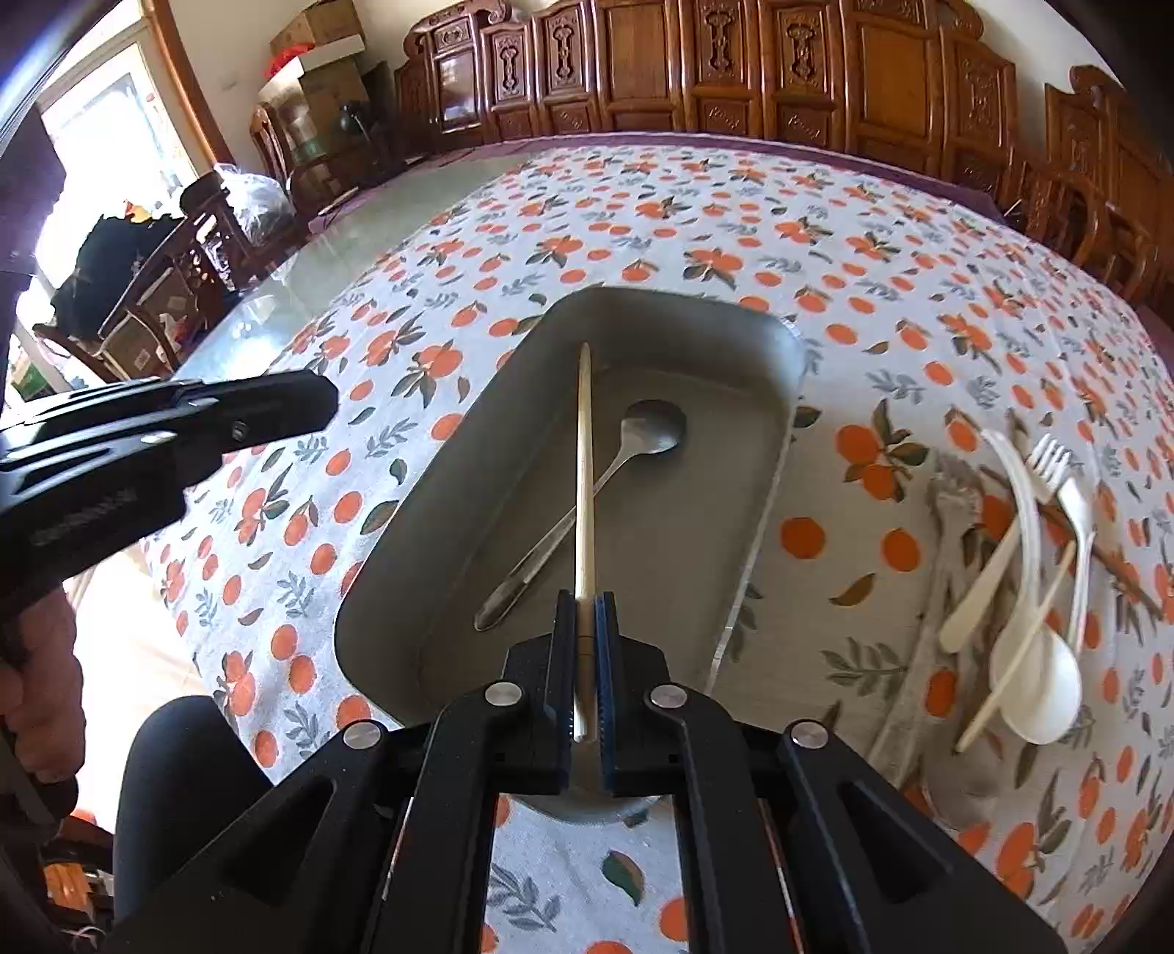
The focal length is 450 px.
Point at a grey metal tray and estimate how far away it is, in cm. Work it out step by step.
Pixel: (742, 505)
Opposite edges: (427, 467), (747, 572)
Size in the image = sqrt((747 - 427)^2 + (572 - 467)^2) = 337 px
Actual size: about 13.4 cm
Depth = focal length * actual size / size in the image = 450 * 13.4 / 337 = 17.9 cm
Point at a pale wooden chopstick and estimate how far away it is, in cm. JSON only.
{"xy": [585, 470], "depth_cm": 15.8}
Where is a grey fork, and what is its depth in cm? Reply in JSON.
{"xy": [954, 505], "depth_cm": 15.0}
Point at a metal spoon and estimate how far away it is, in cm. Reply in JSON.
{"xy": [646, 434], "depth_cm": 21.0}
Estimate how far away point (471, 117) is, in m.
1.163
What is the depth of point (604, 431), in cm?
22.7
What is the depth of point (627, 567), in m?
0.186
